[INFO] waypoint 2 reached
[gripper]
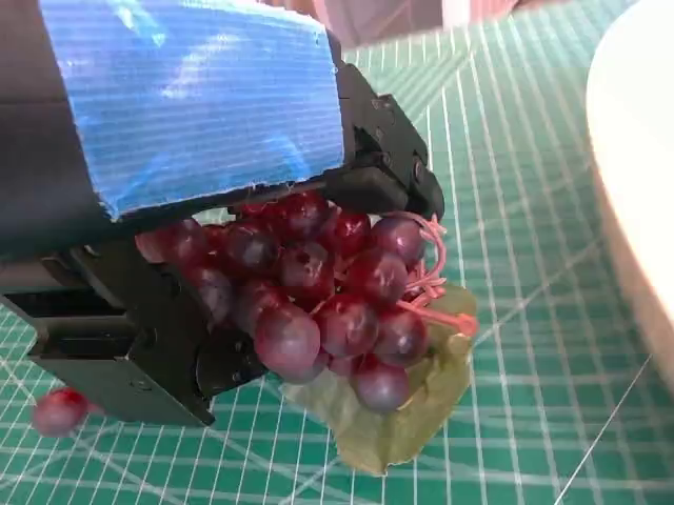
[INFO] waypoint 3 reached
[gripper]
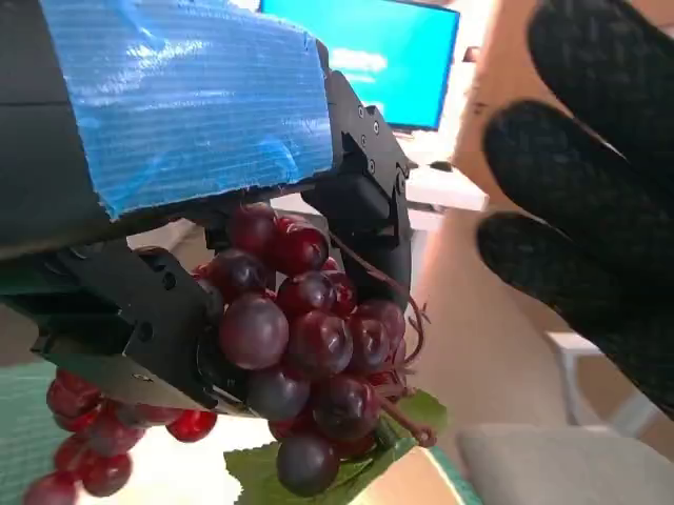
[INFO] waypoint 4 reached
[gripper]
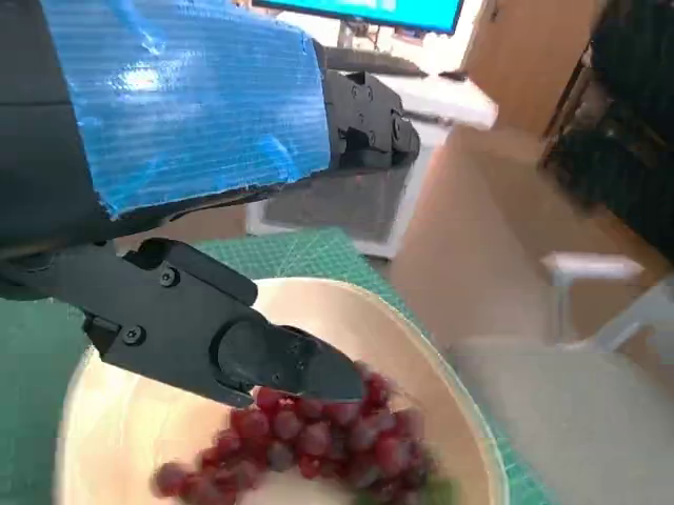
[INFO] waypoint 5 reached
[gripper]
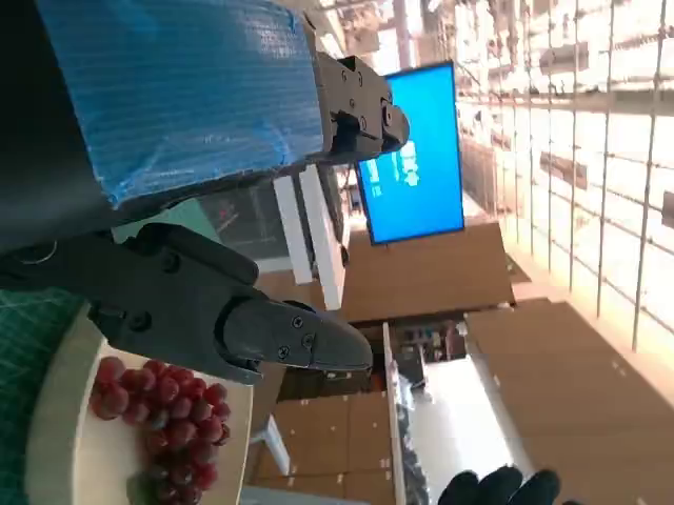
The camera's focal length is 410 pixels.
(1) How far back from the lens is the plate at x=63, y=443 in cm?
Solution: Close to 21.4 centimetres.
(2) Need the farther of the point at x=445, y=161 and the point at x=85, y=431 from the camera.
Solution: The point at x=445, y=161 is the farther one.
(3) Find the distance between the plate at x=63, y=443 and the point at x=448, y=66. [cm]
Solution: Around 132.5 centimetres.
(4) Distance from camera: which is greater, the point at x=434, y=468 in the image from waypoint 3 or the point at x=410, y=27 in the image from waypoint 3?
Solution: That's the point at x=410, y=27 in the image from waypoint 3.
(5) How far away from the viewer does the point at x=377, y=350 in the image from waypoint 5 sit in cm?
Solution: The point at x=377, y=350 in the image from waypoint 5 sits about 361.3 centimetres away.
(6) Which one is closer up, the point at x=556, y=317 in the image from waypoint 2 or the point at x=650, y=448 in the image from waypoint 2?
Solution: The point at x=650, y=448 in the image from waypoint 2 is the nearer one.
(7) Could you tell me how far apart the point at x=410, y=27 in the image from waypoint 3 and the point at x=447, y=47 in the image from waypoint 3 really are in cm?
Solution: ~11.7 centimetres
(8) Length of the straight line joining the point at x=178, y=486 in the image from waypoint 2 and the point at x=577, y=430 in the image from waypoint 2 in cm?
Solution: roughly 13.0 centimetres
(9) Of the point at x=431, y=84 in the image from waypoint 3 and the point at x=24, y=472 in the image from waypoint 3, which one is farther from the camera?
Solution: Looks like the point at x=431, y=84 in the image from waypoint 3.
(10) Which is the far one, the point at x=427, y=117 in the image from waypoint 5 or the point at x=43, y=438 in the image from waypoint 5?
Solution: It would be the point at x=427, y=117 in the image from waypoint 5.
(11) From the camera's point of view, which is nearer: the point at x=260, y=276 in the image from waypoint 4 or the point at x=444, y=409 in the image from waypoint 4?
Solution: The point at x=444, y=409 in the image from waypoint 4 sits closer.
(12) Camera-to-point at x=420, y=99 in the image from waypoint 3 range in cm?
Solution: It's 124.2 centimetres away.
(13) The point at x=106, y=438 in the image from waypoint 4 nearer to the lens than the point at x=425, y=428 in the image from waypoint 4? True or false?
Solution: True
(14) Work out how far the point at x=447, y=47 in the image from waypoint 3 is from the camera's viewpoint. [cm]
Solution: Maybe 115.2 centimetres.
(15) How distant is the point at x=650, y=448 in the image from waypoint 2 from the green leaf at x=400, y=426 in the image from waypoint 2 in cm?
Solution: Around 6.8 centimetres, point to point.
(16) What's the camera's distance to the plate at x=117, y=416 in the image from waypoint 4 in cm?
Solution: Depth: 23.5 centimetres.
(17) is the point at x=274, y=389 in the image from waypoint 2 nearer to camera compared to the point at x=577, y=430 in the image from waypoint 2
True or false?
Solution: False
